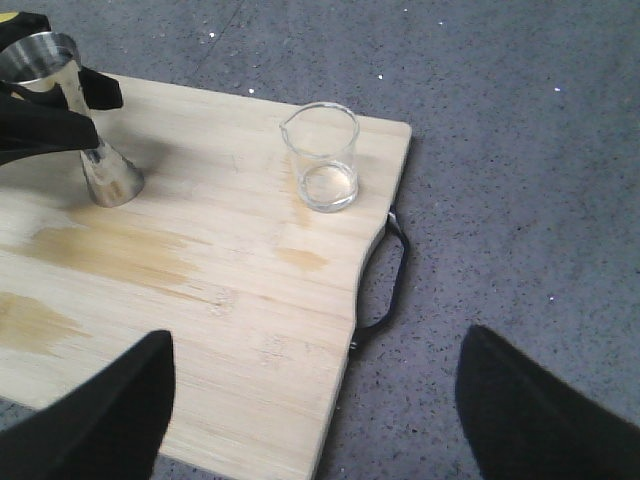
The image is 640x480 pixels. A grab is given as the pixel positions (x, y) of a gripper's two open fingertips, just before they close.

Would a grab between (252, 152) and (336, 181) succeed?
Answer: No

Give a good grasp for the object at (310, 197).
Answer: [[269, 177], [382, 147]]

